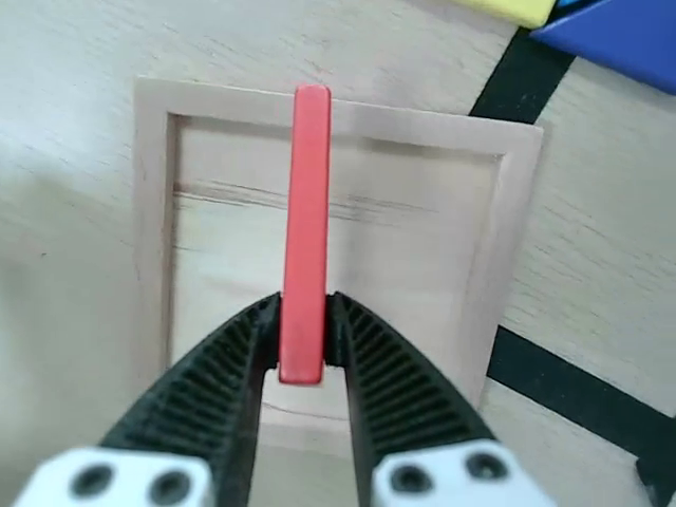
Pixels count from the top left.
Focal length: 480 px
Prompt: What is the direct line distance between the tape strip at (529,57) and pixel (217,39)?
Options: 20cm | 9cm
Response: 9cm

Prompt: i need the depth for the tape strip at (529,57)
Options: 9cm | 14cm | 6cm
Response: 14cm

Prompt: Is the distance from the camera to the square wooden tray at (155,223) smaller than the distance from the camera to pixel (450,458)?
Options: Yes | No
Response: No

Prompt: What's the straight distance from the square wooden tray at (155,223) over to pixel (573,447)?
Options: 17cm | 37cm | 8cm | 4cm
Response: 17cm

Prompt: Please give distance of pixel (480,329) from pixel (179,484).
Options: 5cm | 12cm | 3cm | 26cm
Response: 12cm

